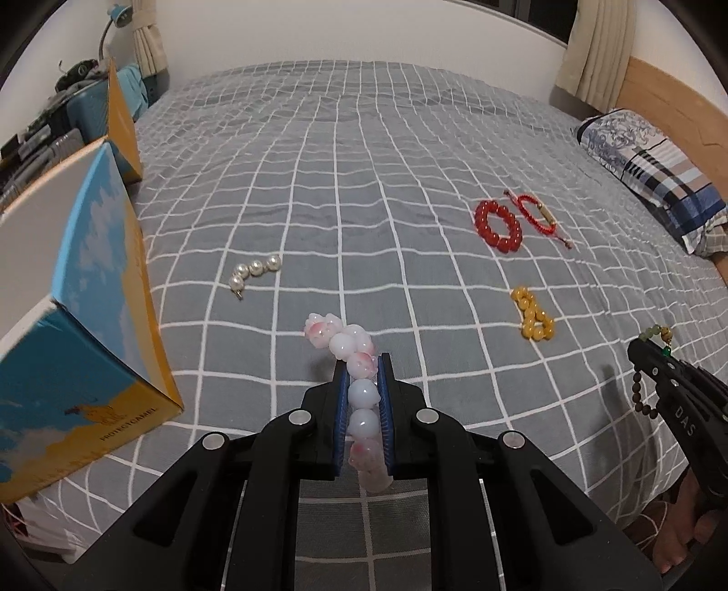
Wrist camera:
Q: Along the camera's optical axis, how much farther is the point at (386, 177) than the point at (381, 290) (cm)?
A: 10.2
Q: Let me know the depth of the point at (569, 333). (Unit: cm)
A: 19.5
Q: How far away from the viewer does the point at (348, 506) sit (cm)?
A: 11.7
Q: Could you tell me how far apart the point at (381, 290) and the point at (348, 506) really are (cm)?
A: 14.8
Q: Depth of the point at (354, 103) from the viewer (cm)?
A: 58.5
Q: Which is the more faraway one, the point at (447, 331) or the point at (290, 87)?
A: point at (290, 87)
